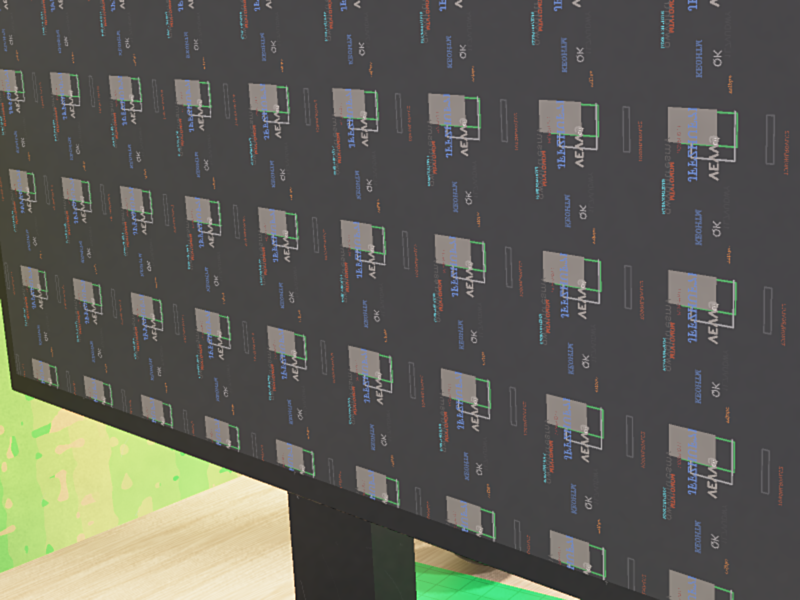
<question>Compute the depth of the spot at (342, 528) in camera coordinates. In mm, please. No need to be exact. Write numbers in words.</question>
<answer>Six hundred thirteen millimetres.</answer>
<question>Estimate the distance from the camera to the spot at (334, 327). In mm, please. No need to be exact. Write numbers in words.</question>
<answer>Five hundred seventy-two millimetres.</answer>
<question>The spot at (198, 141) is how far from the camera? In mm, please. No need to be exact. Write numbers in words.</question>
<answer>Six hundred twelve millimetres.</answer>
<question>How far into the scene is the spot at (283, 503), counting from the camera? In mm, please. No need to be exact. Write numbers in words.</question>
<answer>Nine hundred seventy-five millimetres.</answer>
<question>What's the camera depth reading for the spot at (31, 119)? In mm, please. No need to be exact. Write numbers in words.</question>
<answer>Seven hundred nine millimetres.</answer>
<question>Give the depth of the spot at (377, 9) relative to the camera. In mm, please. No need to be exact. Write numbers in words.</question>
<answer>Five hundred sixteen millimetres.</answer>
